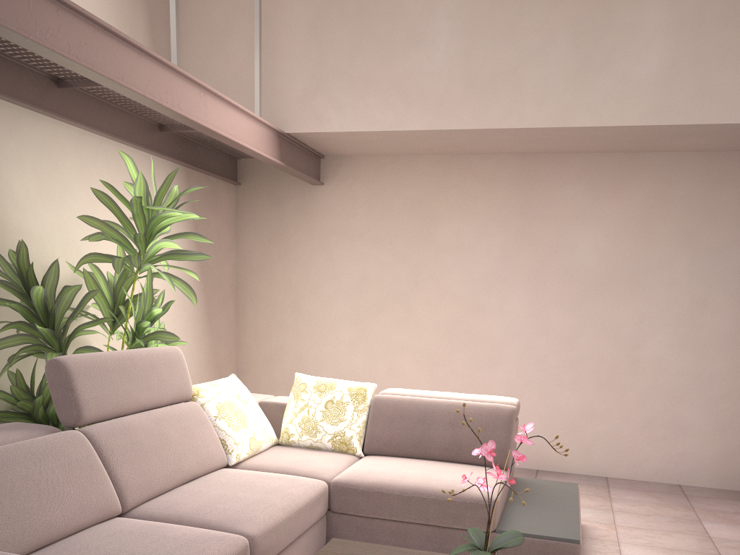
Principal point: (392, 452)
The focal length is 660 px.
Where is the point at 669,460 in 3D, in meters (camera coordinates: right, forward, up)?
(2.00, 4.72, -0.06)

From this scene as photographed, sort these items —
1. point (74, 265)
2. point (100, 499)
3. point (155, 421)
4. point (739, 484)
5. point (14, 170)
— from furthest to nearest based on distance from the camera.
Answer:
point (739, 484) > point (74, 265) > point (14, 170) > point (155, 421) > point (100, 499)

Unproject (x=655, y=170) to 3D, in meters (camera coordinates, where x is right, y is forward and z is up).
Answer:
(1.75, 4.36, 1.88)

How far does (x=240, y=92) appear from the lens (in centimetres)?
429

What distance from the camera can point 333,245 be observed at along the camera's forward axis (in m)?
5.04

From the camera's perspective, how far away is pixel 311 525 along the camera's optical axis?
291 cm

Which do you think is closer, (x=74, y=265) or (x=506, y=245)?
(x=74, y=265)

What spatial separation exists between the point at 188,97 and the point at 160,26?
4.79ft

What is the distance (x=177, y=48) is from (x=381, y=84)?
1.38 meters

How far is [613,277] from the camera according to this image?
15.0 ft

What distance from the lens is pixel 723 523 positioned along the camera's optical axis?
3887 millimetres

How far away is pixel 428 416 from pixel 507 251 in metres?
1.87

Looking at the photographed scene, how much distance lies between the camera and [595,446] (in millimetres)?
4832

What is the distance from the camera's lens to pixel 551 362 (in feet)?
15.7

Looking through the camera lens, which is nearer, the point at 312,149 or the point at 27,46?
the point at 27,46

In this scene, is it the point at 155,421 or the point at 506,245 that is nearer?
the point at 155,421

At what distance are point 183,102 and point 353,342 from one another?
2.23 metres

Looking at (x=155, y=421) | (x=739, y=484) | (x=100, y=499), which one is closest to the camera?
(x=100, y=499)

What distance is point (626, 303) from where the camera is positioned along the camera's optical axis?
458 cm

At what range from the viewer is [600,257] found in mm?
4559

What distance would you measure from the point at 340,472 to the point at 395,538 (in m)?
0.45

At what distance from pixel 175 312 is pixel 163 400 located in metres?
1.86

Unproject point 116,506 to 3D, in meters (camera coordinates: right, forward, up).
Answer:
(-1.00, 2.38, -0.20)
